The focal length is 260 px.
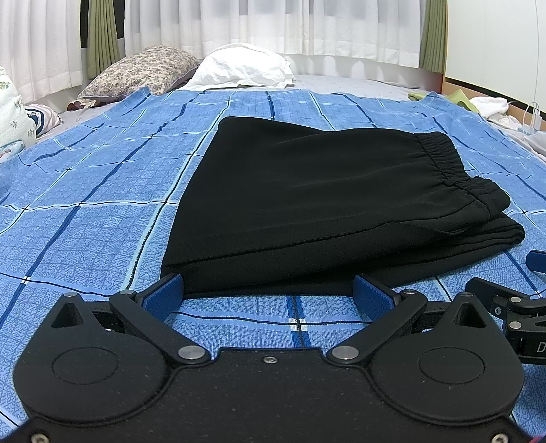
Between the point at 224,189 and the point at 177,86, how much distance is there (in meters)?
1.135

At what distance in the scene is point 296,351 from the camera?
6.3cm

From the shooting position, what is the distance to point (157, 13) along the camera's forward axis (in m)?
1.164

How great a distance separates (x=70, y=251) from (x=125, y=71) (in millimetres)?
1079

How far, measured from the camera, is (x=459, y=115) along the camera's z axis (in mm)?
564

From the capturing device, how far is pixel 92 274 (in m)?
0.151

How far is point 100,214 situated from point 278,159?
18.2cm

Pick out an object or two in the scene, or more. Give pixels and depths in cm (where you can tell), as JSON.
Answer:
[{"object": "floral cushion", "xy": [5, 109]}, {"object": "white pillow", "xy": [243, 67], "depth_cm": 92.6}, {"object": "elastic waistband", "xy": [443, 161], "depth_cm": 24.8}, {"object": "blue checked bedspread", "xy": [96, 189], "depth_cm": 25.3}, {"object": "white cable", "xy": [525, 114]}, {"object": "patterned pillow", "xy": [142, 72], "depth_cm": 88.1}]

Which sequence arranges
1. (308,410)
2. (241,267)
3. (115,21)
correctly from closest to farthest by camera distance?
(308,410) → (241,267) → (115,21)

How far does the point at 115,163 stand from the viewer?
0.313m

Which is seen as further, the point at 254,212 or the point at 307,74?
the point at 307,74

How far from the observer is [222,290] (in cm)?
14.3

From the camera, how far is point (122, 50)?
4.146ft

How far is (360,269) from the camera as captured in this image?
150 mm

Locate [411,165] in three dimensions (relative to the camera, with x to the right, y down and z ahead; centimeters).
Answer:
(14.0, -5.5, 23.3)

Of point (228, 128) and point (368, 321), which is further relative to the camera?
point (228, 128)

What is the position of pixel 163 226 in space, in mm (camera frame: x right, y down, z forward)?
(-88, 5, 198)

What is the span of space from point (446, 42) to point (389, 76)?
1.653 feet
